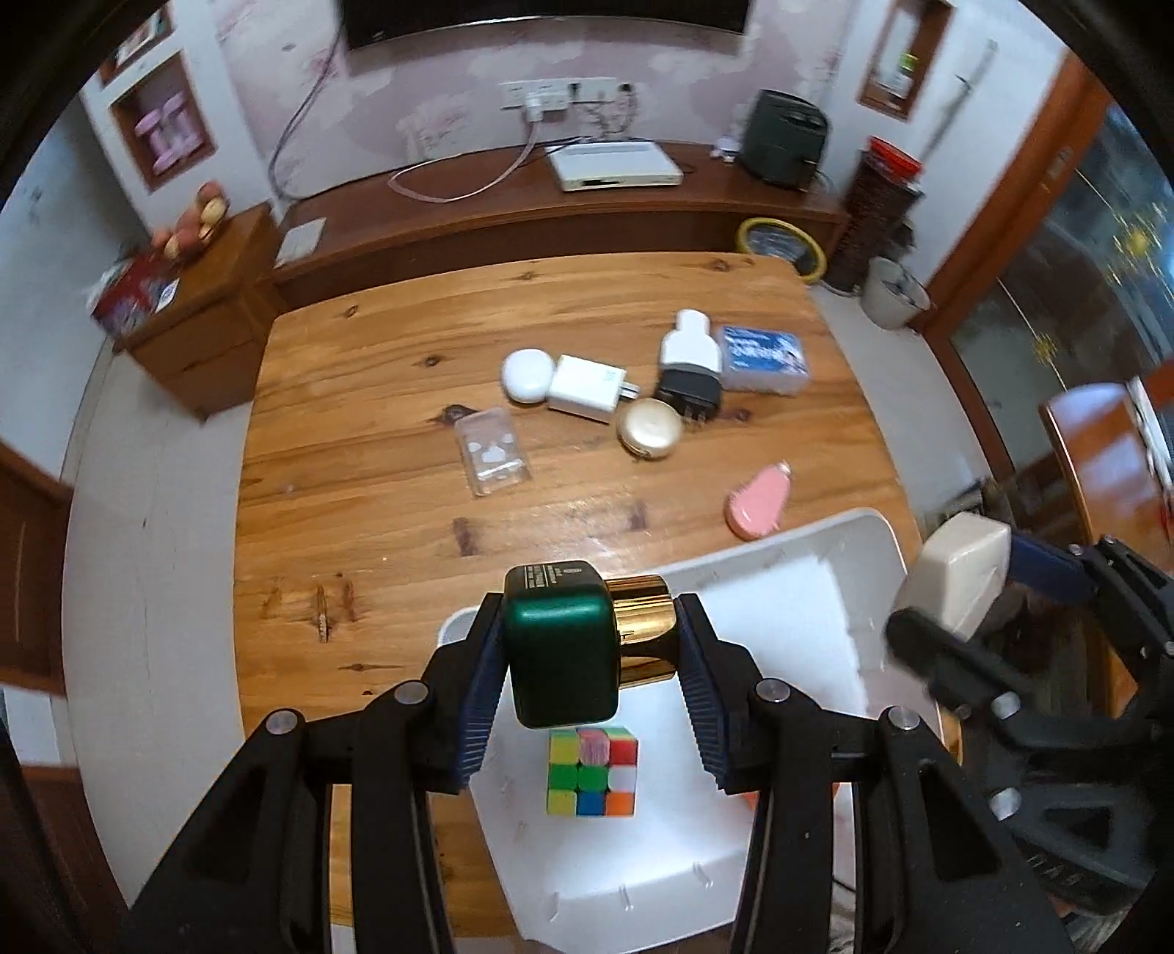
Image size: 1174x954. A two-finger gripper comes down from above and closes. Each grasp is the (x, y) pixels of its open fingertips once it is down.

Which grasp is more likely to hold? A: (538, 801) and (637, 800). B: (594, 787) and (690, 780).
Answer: A

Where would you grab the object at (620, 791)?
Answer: [[533, 764], [645, 768]]

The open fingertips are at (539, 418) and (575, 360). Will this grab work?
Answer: Yes

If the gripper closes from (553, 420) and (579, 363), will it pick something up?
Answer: Yes

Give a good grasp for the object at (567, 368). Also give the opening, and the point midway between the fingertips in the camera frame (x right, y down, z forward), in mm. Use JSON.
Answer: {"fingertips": [[549, 431], [582, 354]], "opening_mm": 87, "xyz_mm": [-20, -87, 385]}

